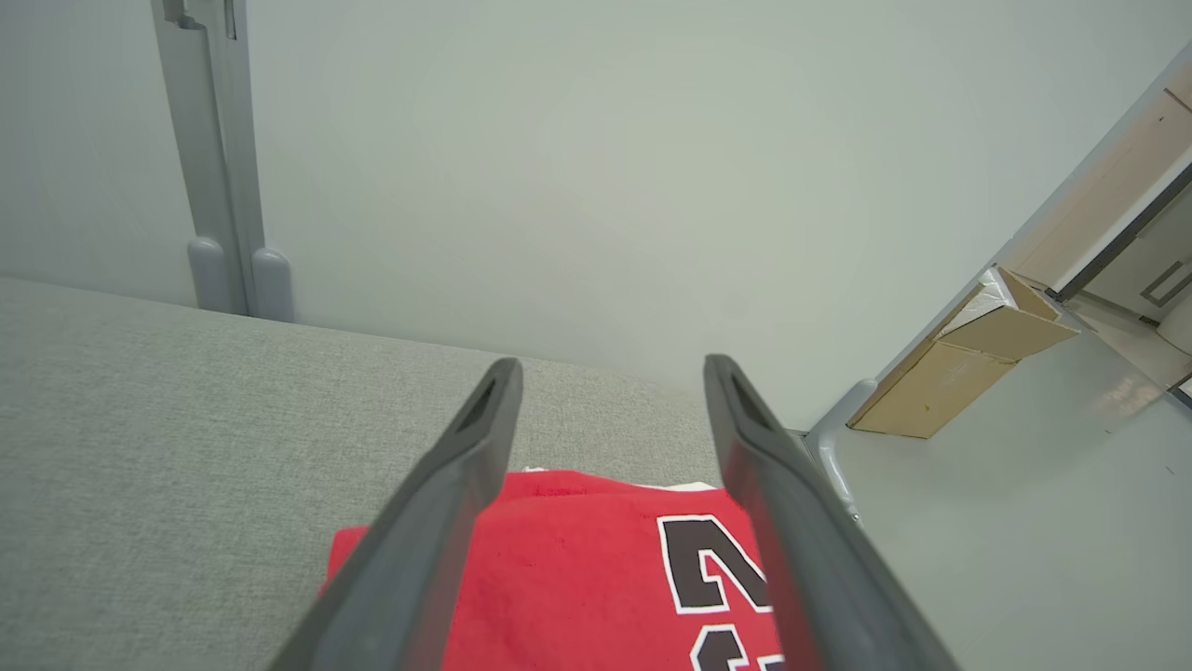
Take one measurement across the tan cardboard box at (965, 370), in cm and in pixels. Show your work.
True size ~ 44.5 cm
Opposite edges: (901, 434), (1040, 296)
Size in pixels = sqrt((1040 - 901)**2 + (434 - 296)**2) = 196 px
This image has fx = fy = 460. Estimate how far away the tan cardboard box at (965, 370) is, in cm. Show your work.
Depth = focal length * true size / size in pixels = 460 * 44.5 / 196 = 104.4 cm
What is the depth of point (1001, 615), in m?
0.881
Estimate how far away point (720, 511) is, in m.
0.244
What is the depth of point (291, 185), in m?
0.502
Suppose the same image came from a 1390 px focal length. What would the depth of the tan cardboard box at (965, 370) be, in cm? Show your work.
Depth = focal length * true size / size in pixels = 1390 * 44.5 / 196 = 315.6 cm
